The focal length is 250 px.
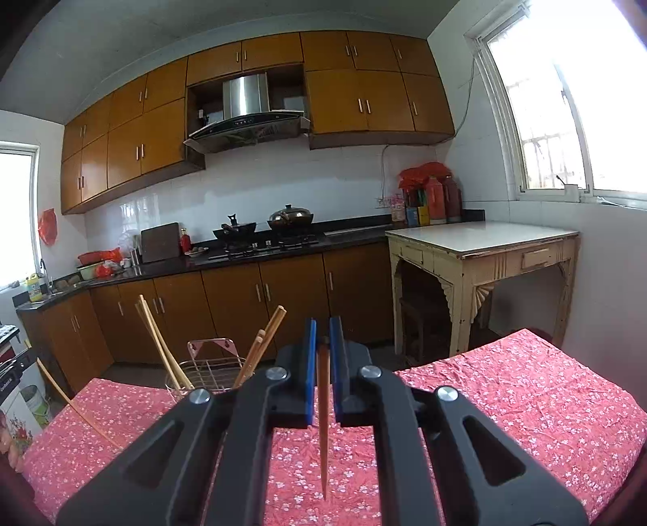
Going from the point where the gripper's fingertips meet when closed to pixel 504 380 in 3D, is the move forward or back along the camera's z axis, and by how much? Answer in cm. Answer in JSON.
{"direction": "forward", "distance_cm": 21.0}

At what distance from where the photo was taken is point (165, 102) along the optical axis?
1.268m

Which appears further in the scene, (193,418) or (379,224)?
(379,224)

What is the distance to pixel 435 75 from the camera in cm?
139.7

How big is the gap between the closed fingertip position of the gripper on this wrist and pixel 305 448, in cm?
29.1

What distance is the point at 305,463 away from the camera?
0.873 ft

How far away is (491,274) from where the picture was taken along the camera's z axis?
0.661 meters

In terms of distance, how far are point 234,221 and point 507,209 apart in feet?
5.695

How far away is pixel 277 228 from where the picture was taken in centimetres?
156.8

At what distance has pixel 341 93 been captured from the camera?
4.554 ft

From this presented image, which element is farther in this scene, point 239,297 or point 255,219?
point 255,219

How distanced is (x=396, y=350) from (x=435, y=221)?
930mm

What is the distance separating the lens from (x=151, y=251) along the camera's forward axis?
5.692ft

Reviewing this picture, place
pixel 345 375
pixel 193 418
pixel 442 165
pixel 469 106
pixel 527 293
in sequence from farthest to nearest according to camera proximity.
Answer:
1. pixel 442 165
2. pixel 469 106
3. pixel 527 293
4. pixel 345 375
5. pixel 193 418

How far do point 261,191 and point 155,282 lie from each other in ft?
3.358

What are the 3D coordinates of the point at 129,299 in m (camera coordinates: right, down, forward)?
(-1.337, 0.242, 1.327)

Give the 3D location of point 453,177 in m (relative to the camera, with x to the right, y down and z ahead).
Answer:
(1.044, -0.696, 1.713)

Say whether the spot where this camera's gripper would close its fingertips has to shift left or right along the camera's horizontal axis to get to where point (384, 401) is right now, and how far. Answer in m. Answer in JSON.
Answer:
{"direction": "right", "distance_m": 0.017}

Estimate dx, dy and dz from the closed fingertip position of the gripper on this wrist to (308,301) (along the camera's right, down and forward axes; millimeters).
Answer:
(-86, 181, 1312)

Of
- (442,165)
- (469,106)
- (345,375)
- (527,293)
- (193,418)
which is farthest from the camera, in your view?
(442,165)

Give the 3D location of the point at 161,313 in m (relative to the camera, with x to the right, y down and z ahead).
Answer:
(-1.066, 0.324, 1.368)

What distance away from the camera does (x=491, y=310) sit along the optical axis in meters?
1.463

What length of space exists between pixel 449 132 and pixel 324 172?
1.033 meters

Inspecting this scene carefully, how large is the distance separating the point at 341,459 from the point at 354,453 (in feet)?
0.067

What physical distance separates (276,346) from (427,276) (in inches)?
41.24

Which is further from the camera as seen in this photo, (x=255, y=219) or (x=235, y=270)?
(x=255, y=219)

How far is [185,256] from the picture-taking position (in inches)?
66.38
